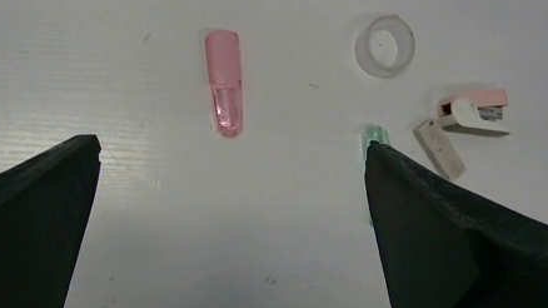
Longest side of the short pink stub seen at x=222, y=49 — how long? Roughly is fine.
3 in
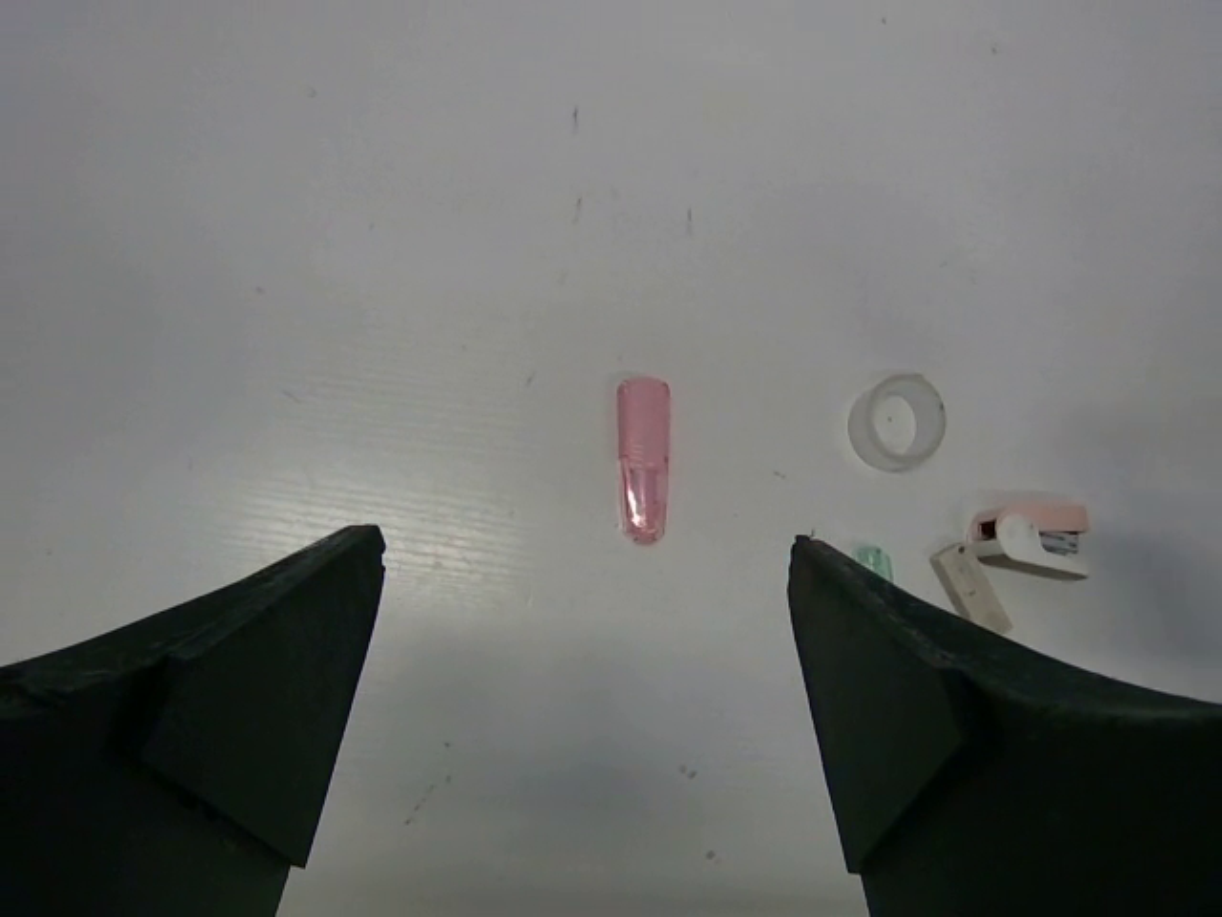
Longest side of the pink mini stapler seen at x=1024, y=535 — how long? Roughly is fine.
2 in
